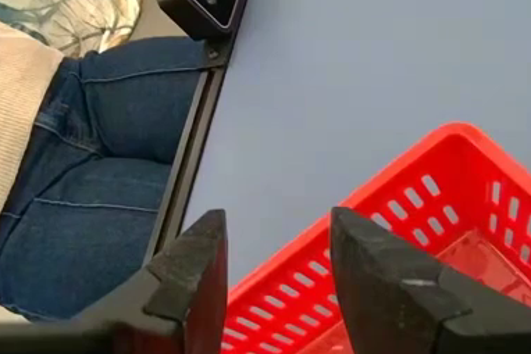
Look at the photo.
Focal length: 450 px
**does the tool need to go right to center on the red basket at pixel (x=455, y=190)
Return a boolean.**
True

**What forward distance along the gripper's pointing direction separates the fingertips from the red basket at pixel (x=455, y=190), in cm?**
~5.0 centimeters

